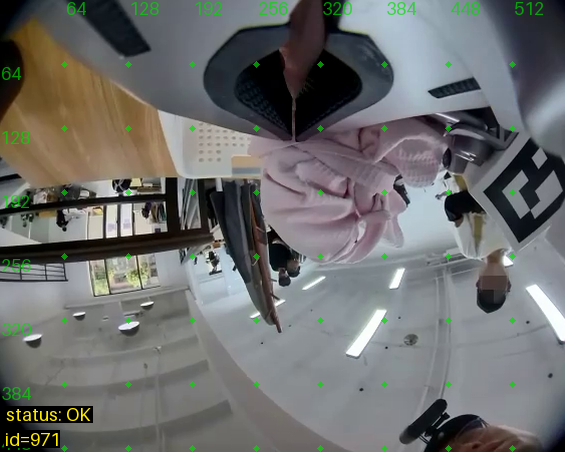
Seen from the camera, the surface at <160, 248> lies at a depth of 0.55 m.
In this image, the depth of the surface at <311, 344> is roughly 3.04 m.
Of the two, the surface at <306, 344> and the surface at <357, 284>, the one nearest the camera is the surface at <306, 344>.
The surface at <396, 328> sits 2.36 m from the camera.
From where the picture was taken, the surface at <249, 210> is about 1.07 m away.
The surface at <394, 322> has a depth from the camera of 2.60 m.
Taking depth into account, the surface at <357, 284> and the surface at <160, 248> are 5.88 m apart.
